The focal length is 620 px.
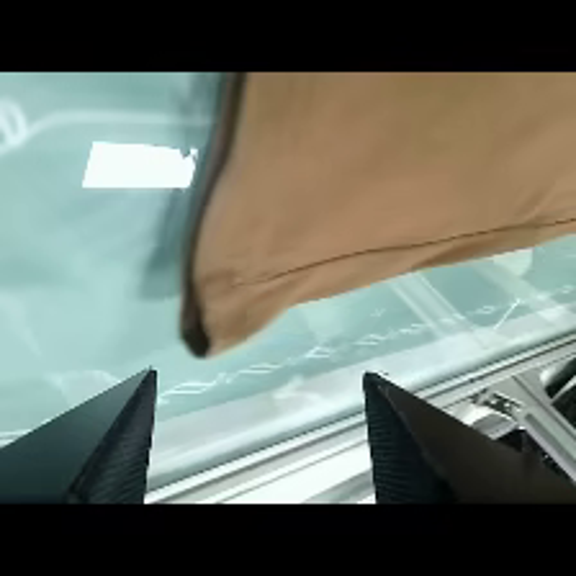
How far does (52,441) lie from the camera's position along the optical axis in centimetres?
8.5

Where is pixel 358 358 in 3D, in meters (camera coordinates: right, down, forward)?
(0.047, 0.032, 0.320)

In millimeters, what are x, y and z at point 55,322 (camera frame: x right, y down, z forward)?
(-61, 7, 178)

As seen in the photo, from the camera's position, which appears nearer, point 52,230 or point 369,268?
point 52,230

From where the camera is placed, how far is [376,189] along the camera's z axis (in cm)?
21.3

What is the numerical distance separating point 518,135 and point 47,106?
0.184m

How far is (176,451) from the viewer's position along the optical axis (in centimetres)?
28.1

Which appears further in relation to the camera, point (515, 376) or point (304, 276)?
point (515, 376)

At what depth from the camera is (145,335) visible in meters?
0.206

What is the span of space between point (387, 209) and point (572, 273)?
9.71 inches

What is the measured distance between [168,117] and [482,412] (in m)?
0.405

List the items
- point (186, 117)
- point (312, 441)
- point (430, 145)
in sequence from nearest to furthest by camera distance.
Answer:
point (186, 117) < point (430, 145) < point (312, 441)

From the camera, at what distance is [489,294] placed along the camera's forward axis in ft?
1.171

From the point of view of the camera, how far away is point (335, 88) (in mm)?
169

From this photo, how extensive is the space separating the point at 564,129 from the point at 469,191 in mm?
51

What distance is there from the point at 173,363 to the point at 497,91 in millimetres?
149

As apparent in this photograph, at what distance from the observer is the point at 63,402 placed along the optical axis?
208 mm

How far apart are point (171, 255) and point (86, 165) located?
1.79 inches

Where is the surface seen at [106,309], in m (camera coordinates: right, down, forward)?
(-0.049, 0.004, 0.186)

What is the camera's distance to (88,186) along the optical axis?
5.88 inches

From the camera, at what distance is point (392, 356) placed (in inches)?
13.54

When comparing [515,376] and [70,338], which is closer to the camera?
[70,338]

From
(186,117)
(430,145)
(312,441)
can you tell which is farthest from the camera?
(312,441)
